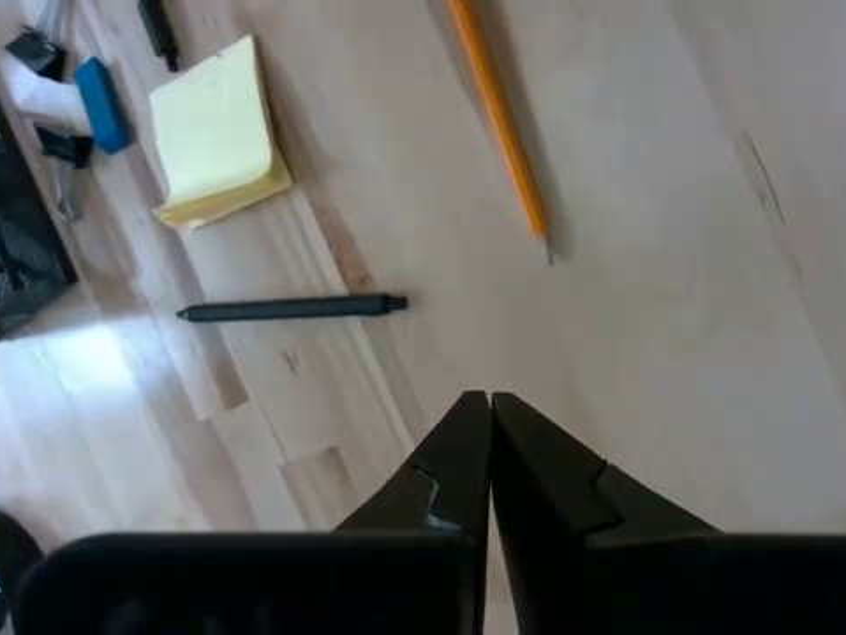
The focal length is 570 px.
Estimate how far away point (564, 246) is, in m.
0.235
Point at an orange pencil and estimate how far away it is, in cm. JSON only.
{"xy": [487, 80], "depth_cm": 23.3}
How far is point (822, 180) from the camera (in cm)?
19.6
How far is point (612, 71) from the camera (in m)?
0.217
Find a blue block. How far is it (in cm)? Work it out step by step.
Position in the image: (92, 76)
Edges: (87, 61), (117, 151)
Size in pixels = √((117 − 87)² + (151 − 61)²) = 95 px
Real size ≈ 5.2 cm
Distance = focal length × real size ÷ size in pixels = 570 × 5.2 ÷ 95 = 31.2 cm
